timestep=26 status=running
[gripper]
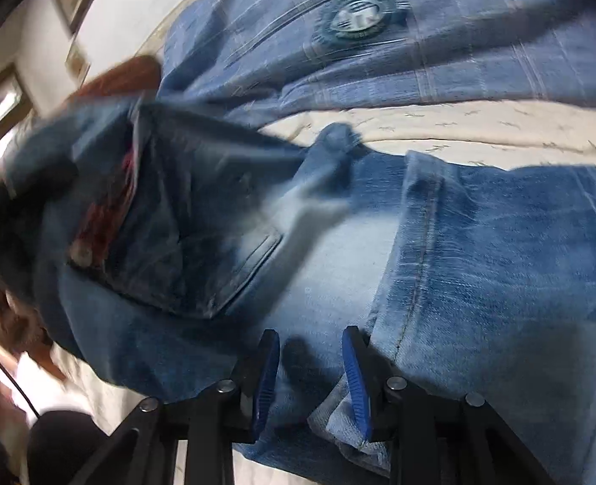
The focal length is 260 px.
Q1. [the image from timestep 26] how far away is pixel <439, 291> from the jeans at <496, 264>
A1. 3.4 cm

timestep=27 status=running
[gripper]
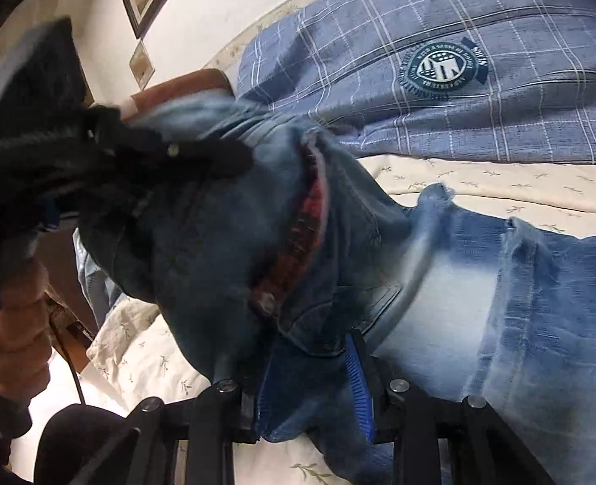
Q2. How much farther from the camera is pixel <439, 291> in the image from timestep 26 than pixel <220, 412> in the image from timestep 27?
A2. 4.7 cm

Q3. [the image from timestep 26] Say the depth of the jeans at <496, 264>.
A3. 9.9 cm

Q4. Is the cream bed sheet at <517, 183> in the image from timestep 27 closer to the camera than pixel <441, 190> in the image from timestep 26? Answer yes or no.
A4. no

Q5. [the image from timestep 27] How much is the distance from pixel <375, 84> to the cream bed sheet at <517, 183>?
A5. 28.2 cm

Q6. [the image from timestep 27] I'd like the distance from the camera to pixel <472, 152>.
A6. 29.7 cm

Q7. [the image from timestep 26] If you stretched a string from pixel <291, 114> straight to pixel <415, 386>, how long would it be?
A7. 44.1 cm

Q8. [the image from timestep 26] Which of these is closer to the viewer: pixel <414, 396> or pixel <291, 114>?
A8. pixel <414, 396>

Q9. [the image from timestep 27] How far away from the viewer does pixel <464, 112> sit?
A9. 28.5 cm

